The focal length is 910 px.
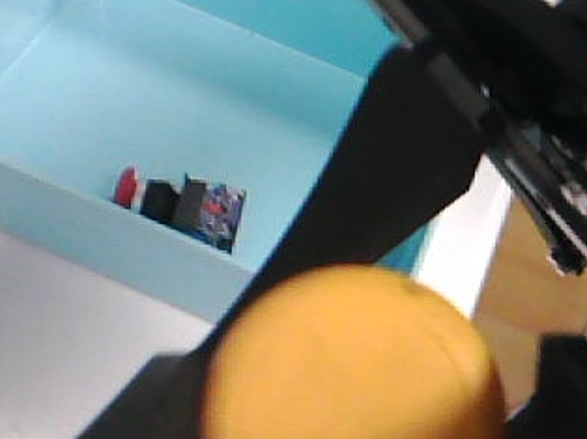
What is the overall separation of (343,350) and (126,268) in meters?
0.46

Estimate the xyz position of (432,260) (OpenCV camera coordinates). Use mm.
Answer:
(92, 27, 606)

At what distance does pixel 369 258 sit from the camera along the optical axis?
14.8 centimetres

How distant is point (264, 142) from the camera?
2.055 feet

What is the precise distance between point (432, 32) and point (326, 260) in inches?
1.71

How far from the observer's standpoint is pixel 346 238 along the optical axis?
5.89 inches

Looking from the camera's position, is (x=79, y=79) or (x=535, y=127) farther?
(x=79, y=79)

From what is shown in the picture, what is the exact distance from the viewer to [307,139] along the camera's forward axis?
63.1 cm

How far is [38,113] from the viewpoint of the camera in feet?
2.02

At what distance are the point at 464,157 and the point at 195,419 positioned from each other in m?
0.07

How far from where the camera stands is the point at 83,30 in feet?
2.13

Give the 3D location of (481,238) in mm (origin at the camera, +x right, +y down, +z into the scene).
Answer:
(127, 13, 619)

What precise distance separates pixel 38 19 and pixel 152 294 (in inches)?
8.38

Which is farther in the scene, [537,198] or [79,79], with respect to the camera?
[79,79]

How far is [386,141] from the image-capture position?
152mm

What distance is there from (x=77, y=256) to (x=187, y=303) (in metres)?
0.07

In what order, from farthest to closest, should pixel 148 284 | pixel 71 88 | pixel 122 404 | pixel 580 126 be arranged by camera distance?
pixel 71 88 → pixel 148 284 → pixel 580 126 → pixel 122 404

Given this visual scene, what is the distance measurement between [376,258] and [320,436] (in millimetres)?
48

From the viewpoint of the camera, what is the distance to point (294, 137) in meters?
0.63

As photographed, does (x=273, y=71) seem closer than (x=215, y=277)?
No

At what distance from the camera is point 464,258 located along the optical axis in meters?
0.61

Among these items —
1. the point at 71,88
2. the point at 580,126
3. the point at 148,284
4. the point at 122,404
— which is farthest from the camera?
the point at 71,88

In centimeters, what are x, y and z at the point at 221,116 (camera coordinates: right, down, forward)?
(-4.9, -7.0, 63.1)
